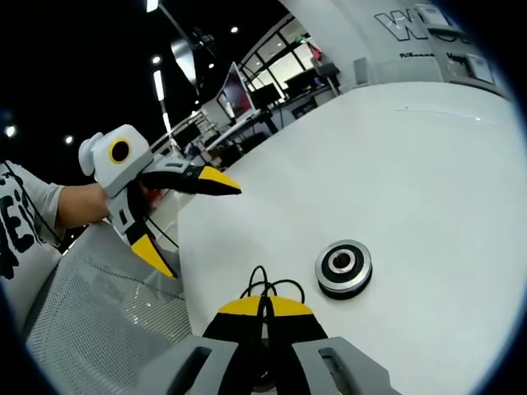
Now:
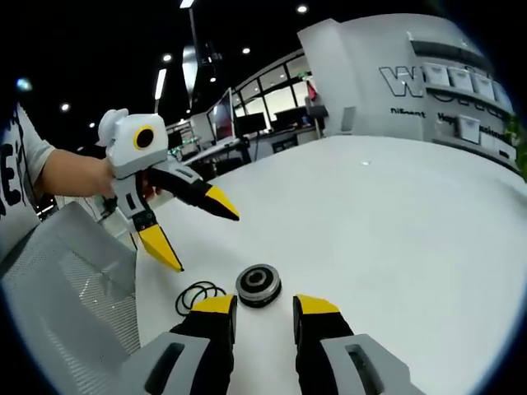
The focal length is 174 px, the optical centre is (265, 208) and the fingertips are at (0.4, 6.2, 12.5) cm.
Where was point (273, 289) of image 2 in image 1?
[366, 273]
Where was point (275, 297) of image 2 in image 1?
[366, 283]
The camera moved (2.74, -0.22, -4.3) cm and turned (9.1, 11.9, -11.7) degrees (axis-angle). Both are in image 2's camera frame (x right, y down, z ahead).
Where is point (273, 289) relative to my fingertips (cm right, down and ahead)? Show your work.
Same point in image 1: (366, 273)
Lens distortion: too large to triangulate
Depth by eye ≈ 13.9 cm
Right of the camera ≈ 0.7 cm
Down from the camera ≈ 7.0 cm
From the fingertips = (right, down, depth) - fingertips = (0.7, 7.0, 13.9) - (0.4, 6.2, 12.5) = (0.3, 0.8, 1.4) cm
Would closing now pinch that exact spot? maybe
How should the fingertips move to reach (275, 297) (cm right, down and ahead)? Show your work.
Same point in image 1: (366, 283)
Lens distortion: too large to triangulate
Depth by eye ≈ 14.1 cm
Right of the camera ≈ 0.9 cm
Down from the camera ≈ 7.9 cm
From the fingertips = (right, down, depth) - fingertips = (0.9, 7.9, 14.1) - (0.4, 6.2, 12.5) = (0.5, 1.7, 1.6) cm
Would closing now pinch that exact spot? no
